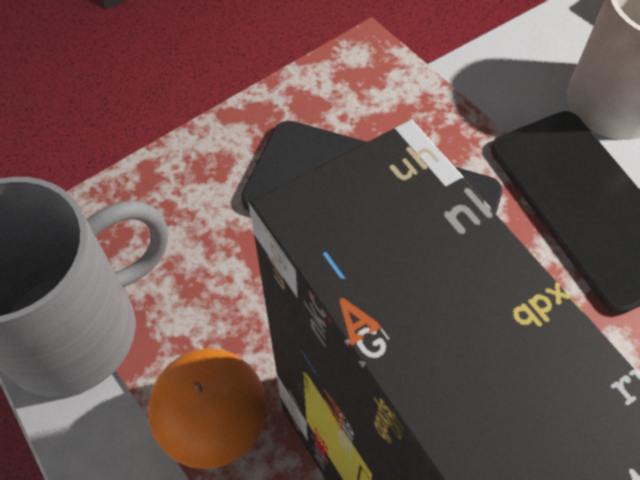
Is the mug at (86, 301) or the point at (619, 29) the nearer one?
the mug at (86, 301)

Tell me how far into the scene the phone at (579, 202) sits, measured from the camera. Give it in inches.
18.1 in

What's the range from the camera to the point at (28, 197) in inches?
14.4 in

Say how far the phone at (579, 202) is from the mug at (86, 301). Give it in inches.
12.1 in

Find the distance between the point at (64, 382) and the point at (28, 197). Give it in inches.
4.0 in

